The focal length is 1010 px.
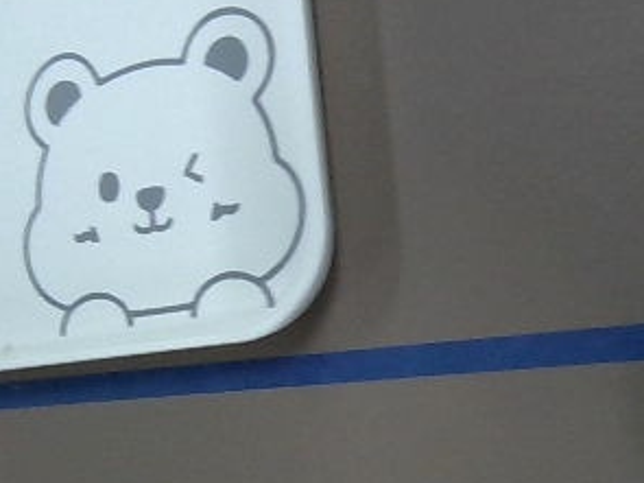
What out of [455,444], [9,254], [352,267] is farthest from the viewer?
[9,254]

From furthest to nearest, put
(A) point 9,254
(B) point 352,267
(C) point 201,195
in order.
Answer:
(A) point 9,254, (C) point 201,195, (B) point 352,267

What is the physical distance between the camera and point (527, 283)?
290mm

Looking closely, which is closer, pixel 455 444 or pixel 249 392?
pixel 455 444

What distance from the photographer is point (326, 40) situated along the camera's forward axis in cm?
32.7

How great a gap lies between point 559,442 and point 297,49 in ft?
0.49

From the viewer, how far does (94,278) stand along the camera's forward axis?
0.36m

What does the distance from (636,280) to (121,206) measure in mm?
178

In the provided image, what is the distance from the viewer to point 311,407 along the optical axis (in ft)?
1.04

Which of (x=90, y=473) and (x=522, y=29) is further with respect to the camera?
(x=90, y=473)

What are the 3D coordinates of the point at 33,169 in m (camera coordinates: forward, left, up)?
(0.376, 0.105, 0.026)

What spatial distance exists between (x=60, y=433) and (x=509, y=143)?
0.19 m

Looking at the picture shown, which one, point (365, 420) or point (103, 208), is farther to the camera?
point (103, 208)

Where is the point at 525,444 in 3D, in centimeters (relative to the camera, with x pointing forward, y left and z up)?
(28.6, -5.8, -5.8)

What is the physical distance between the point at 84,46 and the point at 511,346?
190 mm

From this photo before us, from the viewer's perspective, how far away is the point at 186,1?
1.155 ft

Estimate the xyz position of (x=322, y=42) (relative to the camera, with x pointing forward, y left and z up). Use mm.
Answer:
(328, 0, 63)

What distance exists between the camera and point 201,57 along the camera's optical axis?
34.7 centimetres

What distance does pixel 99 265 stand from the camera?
1.175 feet

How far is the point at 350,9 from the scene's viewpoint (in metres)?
0.32

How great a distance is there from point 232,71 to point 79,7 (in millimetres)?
72

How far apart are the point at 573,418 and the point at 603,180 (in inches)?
2.65

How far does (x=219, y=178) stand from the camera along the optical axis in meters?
0.34
